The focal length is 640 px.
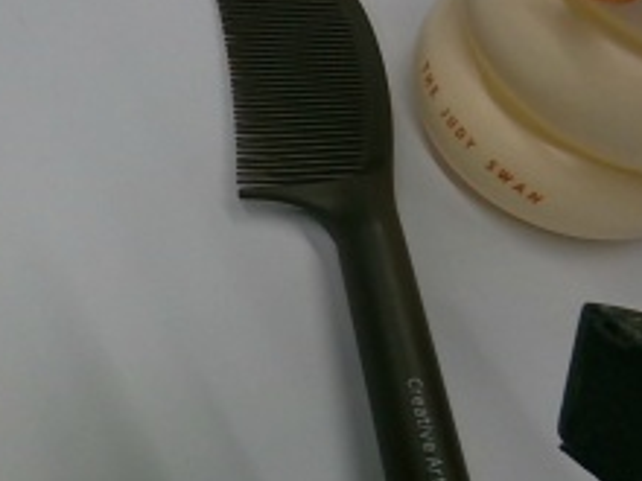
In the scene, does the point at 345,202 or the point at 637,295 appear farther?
the point at 637,295

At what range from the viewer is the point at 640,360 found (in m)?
0.085

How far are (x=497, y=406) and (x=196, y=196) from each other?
101 mm

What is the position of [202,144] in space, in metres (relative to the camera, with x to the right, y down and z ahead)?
(-0.037, -0.030, 0.193)

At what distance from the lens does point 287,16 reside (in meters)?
0.222

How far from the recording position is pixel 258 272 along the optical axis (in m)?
0.178

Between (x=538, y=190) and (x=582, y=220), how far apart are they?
0.053 ft

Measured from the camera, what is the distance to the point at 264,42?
0.702 ft

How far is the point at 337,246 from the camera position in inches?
7.15

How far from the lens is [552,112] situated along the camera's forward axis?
17.1cm

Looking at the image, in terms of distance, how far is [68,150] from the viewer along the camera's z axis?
0.180 metres

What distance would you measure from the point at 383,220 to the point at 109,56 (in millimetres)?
103

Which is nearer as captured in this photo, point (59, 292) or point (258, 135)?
point (59, 292)

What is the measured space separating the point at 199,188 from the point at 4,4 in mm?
94

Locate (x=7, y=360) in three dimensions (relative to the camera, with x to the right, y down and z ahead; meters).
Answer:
(-0.079, 0.030, 0.147)

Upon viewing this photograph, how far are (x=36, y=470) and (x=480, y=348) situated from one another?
0.122 meters

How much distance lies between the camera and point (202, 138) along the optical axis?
195 mm

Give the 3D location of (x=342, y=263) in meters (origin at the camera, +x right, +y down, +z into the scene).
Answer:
(0.005, 0.007, 0.177)

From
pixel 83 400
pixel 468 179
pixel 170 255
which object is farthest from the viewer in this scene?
pixel 468 179

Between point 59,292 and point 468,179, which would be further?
point 468,179

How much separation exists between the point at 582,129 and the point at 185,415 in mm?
120

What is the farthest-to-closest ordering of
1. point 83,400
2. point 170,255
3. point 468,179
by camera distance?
1. point 468,179
2. point 170,255
3. point 83,400

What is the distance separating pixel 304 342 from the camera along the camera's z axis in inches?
6.76
